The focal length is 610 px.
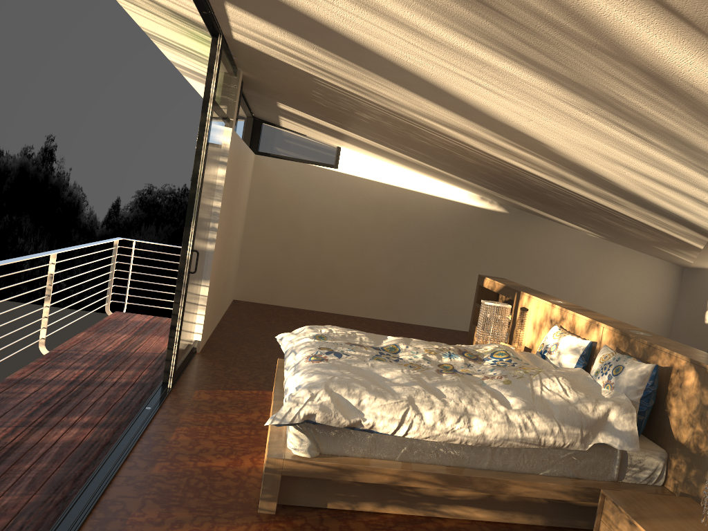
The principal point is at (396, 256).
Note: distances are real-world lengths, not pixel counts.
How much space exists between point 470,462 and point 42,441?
2.21 m

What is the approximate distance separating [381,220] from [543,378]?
17.4 feet

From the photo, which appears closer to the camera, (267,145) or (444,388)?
(444,388)

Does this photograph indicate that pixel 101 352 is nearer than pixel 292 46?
No

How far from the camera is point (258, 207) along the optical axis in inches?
324

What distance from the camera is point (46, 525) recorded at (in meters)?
2.44

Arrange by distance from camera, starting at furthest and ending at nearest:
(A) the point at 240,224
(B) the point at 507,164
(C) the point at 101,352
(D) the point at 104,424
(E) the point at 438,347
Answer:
(A) the point at 240,224, (B) the point at 507,164, (C) the point at 101,352, (E) the point at 438,347, (D) the point at 104,424

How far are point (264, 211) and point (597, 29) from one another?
21.5 feet

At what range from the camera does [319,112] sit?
19.8 feet

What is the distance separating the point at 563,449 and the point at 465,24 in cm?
213

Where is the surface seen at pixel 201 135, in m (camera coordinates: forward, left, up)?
(4.28, 1.37, 0.84)

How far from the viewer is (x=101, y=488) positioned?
2783 millimetres

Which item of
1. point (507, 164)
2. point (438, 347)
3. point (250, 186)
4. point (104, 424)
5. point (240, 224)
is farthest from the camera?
point (250, 186)

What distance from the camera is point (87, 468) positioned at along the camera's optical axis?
2956 mm

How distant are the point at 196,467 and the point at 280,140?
5784 mm

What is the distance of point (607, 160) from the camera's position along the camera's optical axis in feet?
13.5

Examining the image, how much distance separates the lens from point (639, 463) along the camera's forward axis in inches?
127

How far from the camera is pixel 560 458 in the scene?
3140 millimetres

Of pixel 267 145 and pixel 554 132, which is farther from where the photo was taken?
pixel 267 145

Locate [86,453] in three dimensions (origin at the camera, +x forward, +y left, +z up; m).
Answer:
(3.10, 1.58, -1.00)

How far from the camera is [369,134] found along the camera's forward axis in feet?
21.1

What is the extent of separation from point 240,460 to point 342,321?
4694mm

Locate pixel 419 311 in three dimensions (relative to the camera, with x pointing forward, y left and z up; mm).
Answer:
(8725, -321, -787)
